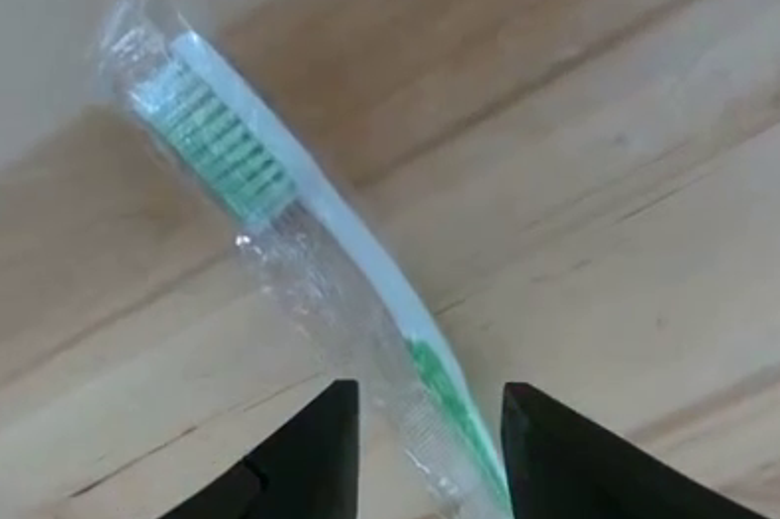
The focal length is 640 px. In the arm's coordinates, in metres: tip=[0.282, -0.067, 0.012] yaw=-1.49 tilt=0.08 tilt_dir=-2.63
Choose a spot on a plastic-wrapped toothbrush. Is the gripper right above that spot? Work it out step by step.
Plastic-wrapped toothbrush: at (327, 272)
Going straight down, the gripper lands at: (419, 344)
Error right in the image ≈ -0.018 m
Error up in the image ≈ 0.014 m
Image right, in the arm's axes = (cos(yaw), sin(yaw)) = (cos(-1.49), sin(-1.49)) = (0.081, -0.997)
Image up, in the arm's axes = (-sin(yaw), cos(yaw)) = (0.997, 0.081)
Move = error right · image right + error up · image up = -0.018 · (0.081, -0.997) + 0.014 · (0.997, 0.081) = (0.013, 0.019) m
New position = tip + move = (0.282, -0.067) + (0.013, 0.019) = (0.295, -0.048) m
Length of the move = √(0.013² + 0.019²) = 0.023 m
Lined up (within 0.02 m)? 0.023 ≥ 0.02, so no
